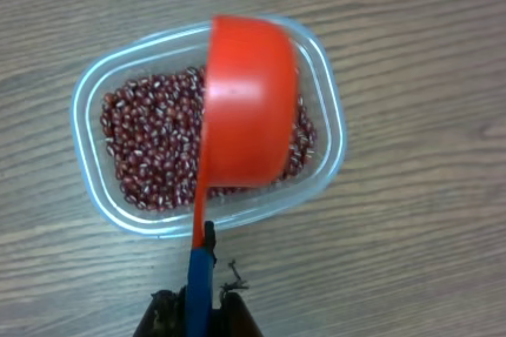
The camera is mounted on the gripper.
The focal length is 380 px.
Is the bowl at (x=172, y=49) left or right of the robot hand?
Left
Along the line the hand is pointing, how far ahead of the fingertips does the bowl at (x=172, y=49) lie?
16.8 cm
In the wrist cam, what up/down offset separates the end effector's pointing axis from the bowl at (x=172, y=49)?
Up 4.3 cm
